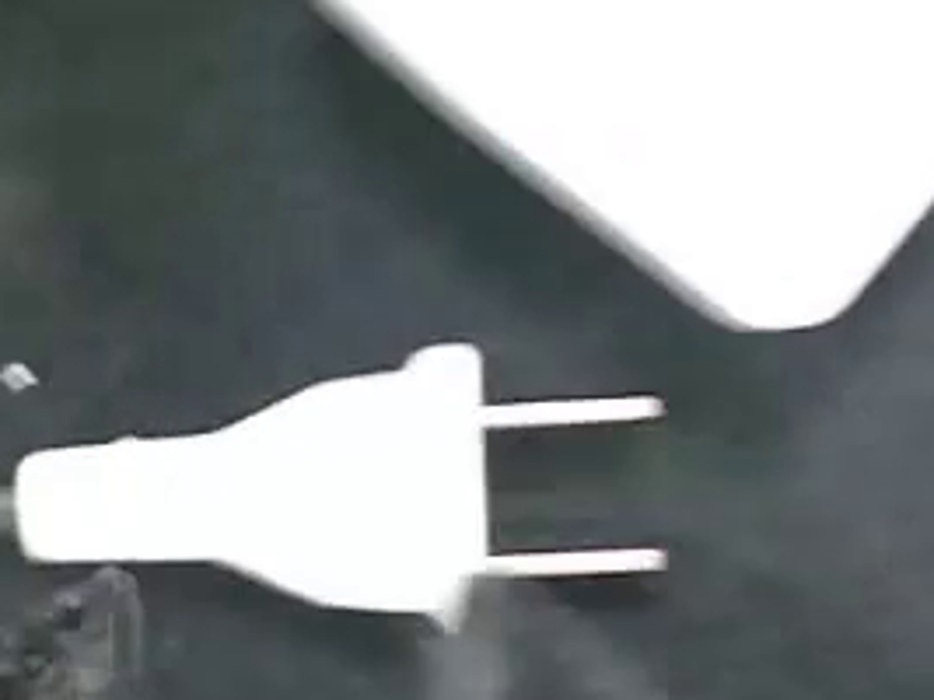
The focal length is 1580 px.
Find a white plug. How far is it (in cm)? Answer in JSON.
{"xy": [341, 495], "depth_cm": 13.9}
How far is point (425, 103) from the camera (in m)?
0.138
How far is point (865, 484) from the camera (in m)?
0.139
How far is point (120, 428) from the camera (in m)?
0.143
